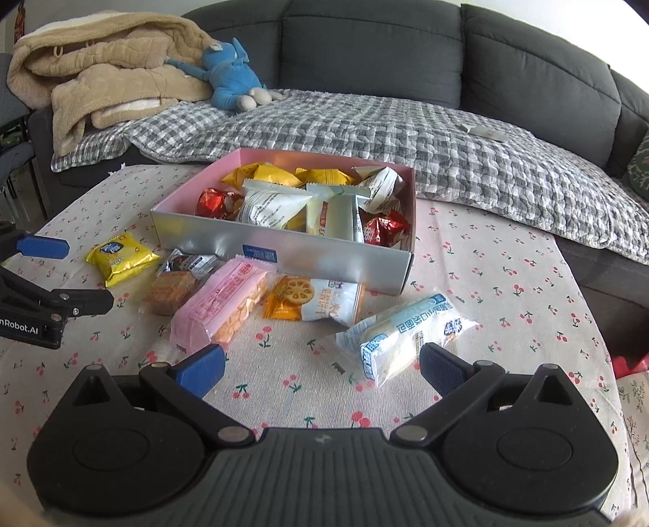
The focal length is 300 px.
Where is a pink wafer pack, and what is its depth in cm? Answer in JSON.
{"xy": [221, 308], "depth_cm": 19.3}
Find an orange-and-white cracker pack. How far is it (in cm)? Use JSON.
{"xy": [314, 300], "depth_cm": 22.0}
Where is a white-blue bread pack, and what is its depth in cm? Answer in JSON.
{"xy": [402, 339], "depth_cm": 18.8}
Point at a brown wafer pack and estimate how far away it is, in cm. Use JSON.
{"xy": [168, 286], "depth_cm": 21.9}
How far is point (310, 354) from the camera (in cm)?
20.0
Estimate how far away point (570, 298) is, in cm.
24.8
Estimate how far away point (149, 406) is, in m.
0.08
